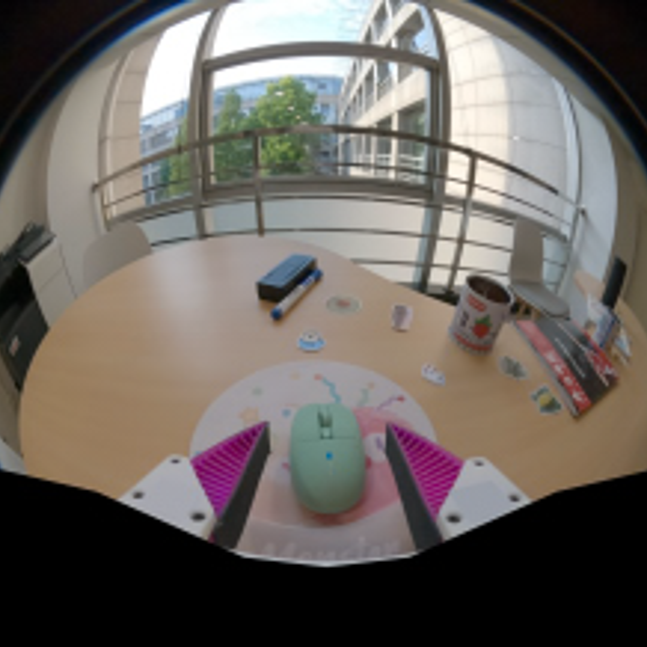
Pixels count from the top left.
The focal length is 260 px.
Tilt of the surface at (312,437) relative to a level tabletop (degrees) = 14
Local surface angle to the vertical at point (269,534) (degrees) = 64
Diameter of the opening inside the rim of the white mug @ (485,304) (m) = 0.067
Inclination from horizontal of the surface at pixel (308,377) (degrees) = 1
